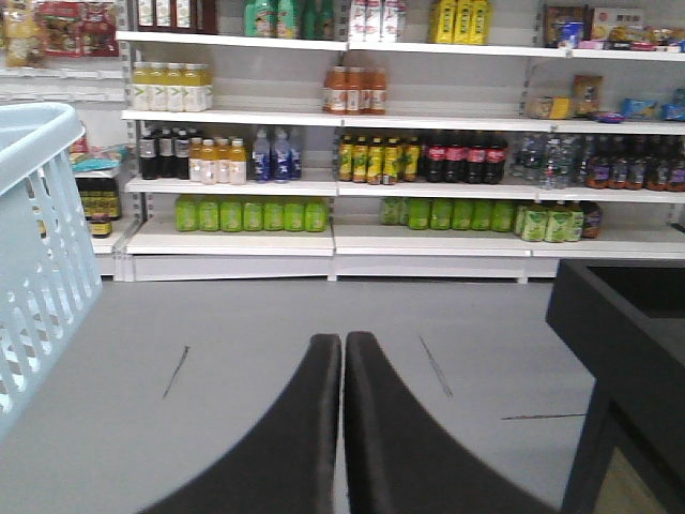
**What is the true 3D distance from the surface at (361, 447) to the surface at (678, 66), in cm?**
Approx. 302.5 centimeters.

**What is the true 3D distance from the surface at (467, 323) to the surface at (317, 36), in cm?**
Approx. 134.4 centimeters.

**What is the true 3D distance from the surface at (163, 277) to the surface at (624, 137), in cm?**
Approx. 219.7 centimeters.

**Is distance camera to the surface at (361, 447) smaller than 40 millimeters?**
No.

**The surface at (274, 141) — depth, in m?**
Approx. 2.387 meters.

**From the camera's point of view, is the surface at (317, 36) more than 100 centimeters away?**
Yes.

